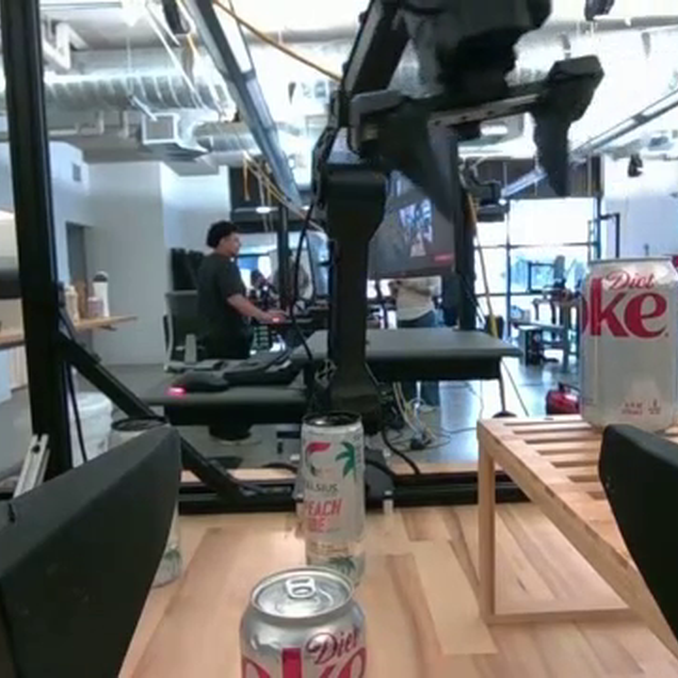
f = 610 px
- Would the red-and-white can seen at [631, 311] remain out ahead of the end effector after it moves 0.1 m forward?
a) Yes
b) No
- a
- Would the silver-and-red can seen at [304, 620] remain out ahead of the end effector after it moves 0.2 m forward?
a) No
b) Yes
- a
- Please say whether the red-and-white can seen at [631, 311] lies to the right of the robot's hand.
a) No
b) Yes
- b
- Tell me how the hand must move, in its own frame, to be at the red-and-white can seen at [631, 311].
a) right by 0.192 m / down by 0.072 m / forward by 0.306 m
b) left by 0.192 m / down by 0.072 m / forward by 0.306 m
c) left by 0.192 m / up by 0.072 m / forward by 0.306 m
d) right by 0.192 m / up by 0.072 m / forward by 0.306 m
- a
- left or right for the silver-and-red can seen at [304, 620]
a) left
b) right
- a
